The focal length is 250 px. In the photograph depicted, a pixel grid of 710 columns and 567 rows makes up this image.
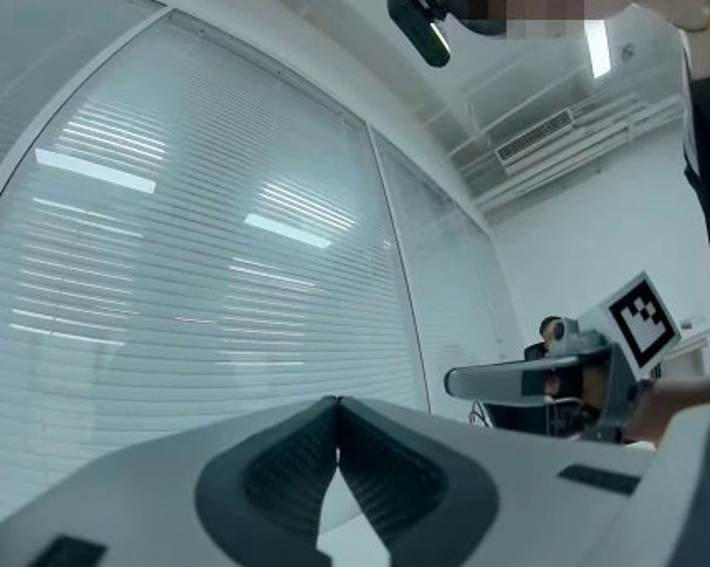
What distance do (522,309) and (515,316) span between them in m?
0.150

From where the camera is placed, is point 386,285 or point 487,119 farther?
point 487,119

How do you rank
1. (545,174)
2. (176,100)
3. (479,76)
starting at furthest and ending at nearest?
(545,174) > (479,76) > (176,100)

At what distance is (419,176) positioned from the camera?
5.075ft

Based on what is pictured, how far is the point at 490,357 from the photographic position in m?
1.360

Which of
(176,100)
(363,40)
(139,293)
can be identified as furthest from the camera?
(363,40)

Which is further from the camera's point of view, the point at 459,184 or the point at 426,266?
the point at 459,184

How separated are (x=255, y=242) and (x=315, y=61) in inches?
48.95

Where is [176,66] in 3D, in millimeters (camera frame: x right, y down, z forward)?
(-506, -630, 466)

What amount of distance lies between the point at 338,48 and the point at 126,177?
204.6 centimetres

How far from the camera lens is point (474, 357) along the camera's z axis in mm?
1169

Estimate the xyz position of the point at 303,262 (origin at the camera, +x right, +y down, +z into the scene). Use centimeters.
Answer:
(-12.8, -5.4, 60.9)

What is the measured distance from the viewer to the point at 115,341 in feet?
0.899

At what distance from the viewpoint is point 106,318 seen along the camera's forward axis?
0.894 ft

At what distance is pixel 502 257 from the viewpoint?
106.39 inches

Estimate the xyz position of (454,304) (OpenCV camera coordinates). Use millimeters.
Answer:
(486, 107, 1192)

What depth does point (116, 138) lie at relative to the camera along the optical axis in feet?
1.070

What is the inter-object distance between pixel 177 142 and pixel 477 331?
1522 millimetres

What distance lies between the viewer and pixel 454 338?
1.071 m

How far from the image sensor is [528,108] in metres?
2.080

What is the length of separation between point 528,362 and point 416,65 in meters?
2.454

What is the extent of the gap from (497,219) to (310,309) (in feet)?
10.034

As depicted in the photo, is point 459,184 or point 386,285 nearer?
point 386,285
